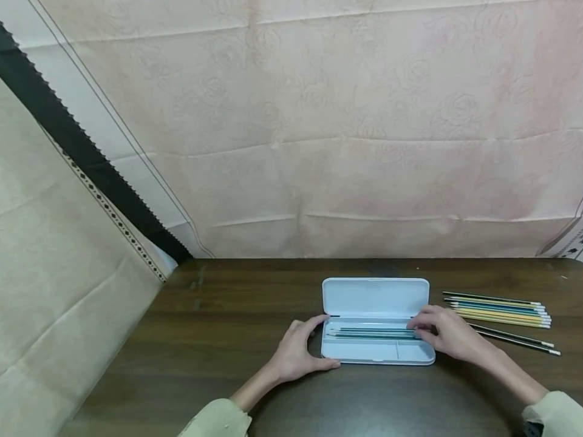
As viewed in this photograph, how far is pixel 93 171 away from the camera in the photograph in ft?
1.83

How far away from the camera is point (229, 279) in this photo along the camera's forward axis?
73.0cm

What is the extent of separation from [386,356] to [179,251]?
0.57 m

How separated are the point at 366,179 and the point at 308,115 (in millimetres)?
161

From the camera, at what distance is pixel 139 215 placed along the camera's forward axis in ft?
2.12

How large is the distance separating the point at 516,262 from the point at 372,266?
1.135 feet

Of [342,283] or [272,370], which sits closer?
[272,370]

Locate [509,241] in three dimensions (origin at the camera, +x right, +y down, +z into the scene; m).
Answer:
(0.484, 0.057, 0.580)

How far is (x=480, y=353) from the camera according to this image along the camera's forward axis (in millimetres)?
394

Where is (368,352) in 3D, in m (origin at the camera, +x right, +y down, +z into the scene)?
(0.138, 0.265, 0.499)

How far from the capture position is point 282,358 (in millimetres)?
474

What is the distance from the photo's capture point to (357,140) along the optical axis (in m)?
0.48

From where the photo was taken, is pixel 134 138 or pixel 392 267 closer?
pixel 134 138

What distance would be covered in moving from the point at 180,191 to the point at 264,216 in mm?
171

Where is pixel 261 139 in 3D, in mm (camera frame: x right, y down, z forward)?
(-49, -149, 502)

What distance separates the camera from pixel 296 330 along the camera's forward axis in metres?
0.52

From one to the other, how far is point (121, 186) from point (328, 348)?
510 millimetres

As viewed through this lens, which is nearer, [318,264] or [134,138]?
[134,138]

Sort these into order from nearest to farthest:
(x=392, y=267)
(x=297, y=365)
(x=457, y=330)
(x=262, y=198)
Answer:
(x=457, y=330) < (x=297, y=365) < (x=262, y=198) < (x=392, y=267)

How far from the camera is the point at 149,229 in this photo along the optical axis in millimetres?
685

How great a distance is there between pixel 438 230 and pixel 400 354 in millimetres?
286

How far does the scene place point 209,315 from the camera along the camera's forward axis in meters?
0.64

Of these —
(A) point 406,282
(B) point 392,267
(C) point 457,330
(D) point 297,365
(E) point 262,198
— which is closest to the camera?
(C) point 457,330
